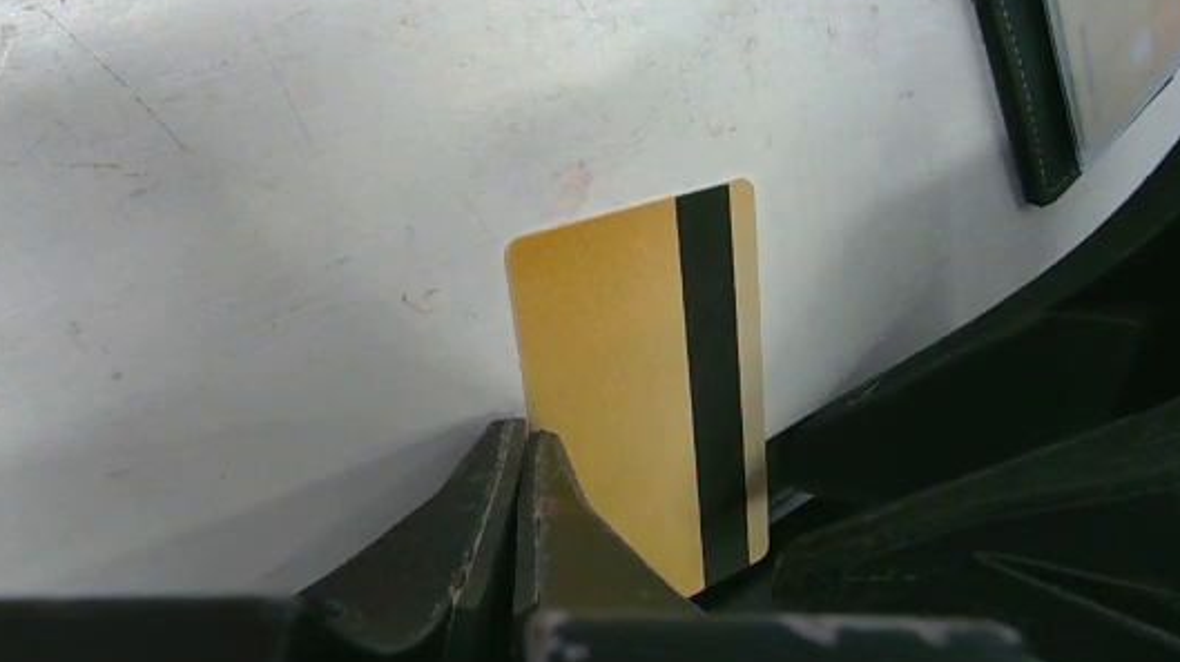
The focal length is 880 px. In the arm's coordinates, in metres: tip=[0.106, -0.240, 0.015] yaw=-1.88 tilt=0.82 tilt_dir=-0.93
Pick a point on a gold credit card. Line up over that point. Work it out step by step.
Gold credit card: pixel (634, 302)
Where the gripper would land: (510, 439)
Gap right in the picture: about 0.025 m
Gap up in the picture: about 0.023 m
Picture right, in the arm's axes = (cos(yaw), sin(yaw)) = (cos(-1.88), sin(-1.88)) = (-0.304, -0.953)
Picture up, in the arm's axes = (-sin(yaw), cos(yaw)) = (0.953, -0.304)
Move = gap right * picture right + gap up * picture up = 0.025 * (-0.304, -0.953) + 0.023 * (0.953, -0.304) = (0.014, -0.031) m
New position = tip + move = (0.106, -0.240) + (0.014, -0.031) = (0.120, -0.271) m
Distance to move = sqrt(0.014^2 + (-0.031)^2) = 0.034 m
Already lined up (within 0.02 m)? 0.034 >= 0.02, so no
